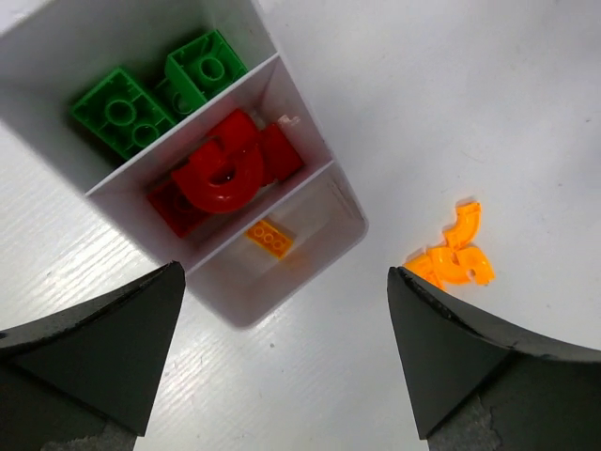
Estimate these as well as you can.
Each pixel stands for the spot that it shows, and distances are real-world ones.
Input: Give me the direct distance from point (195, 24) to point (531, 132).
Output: 26.7cm
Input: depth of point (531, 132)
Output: 29.6cm
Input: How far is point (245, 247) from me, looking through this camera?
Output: 26.3cm
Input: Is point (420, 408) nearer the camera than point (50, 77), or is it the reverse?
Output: Point (420, 408)
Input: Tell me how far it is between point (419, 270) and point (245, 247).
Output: 13.4cm
